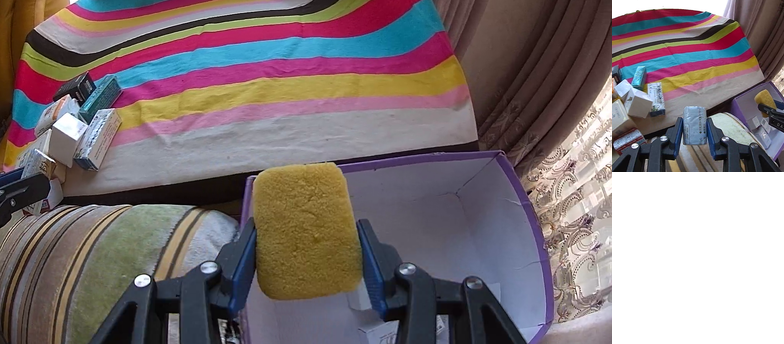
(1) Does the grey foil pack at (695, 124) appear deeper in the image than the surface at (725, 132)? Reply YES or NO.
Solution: NO
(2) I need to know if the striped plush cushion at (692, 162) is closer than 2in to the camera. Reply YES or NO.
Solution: NO
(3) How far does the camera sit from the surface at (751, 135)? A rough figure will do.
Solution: ~6in
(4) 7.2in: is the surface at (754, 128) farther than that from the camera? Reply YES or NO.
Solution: YES
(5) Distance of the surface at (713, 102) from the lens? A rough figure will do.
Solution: ~10in
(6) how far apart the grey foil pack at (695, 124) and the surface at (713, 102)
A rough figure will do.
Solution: ~6in
